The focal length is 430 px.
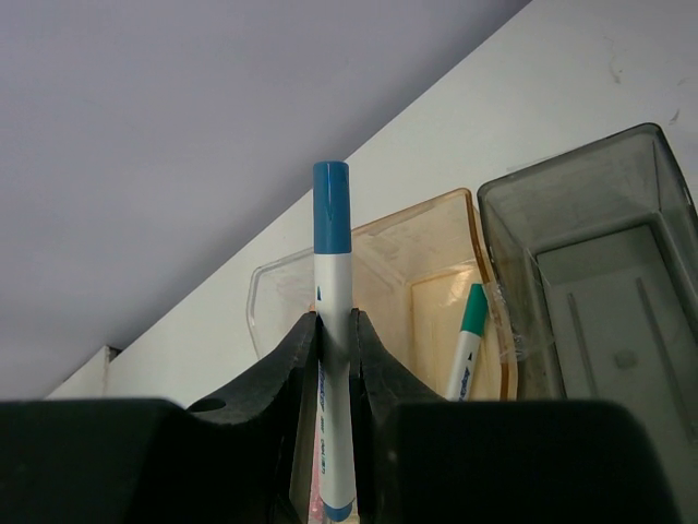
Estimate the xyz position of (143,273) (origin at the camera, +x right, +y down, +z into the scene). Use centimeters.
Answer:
(-23.7, 1.0, 48.8)

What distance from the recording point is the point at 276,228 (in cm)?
43.1

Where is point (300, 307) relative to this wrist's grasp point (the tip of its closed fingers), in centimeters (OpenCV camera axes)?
(-3.3, 1.3, 18.0)

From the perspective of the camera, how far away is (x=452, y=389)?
23.9 centimetres

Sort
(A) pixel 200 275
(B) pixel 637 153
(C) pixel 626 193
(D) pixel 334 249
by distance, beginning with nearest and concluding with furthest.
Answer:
1. (D) pixel 334 249
2. (B) pixel 637 153
3. (C) pixel 626 193
4. (A) pixel 200 275

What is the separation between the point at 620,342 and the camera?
0.204 m

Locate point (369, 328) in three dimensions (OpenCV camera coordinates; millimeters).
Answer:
(5, 18, 125)

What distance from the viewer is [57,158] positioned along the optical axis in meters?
0.373

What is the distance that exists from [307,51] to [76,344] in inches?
17.95

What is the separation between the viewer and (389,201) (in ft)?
1.143

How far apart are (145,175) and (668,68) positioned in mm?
414

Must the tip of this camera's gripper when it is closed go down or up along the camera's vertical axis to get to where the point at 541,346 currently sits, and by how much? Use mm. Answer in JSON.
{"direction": "down", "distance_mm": 22}

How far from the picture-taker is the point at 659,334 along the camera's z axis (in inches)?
7.71

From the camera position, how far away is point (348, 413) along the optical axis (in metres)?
0.143

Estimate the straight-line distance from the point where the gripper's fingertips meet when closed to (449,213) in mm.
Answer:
111

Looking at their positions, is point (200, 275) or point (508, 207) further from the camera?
point (200, 275)

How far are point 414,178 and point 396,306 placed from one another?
11.8 cm

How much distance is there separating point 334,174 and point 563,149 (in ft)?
0.666

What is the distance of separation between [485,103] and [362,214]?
0.130m

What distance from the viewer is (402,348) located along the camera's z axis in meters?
0.264

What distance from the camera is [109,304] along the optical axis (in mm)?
508

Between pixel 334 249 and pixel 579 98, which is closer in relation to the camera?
pixel 334 249

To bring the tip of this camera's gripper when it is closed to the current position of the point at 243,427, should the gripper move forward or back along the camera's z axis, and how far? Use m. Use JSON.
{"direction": "back", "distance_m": 0.102}

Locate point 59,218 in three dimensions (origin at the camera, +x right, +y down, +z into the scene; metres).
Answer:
(-0.284, -0.045, 0.414)

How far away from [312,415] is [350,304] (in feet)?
0.129

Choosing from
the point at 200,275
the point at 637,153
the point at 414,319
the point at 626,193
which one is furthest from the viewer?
the point at 200,275

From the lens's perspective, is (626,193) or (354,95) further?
(354,95)
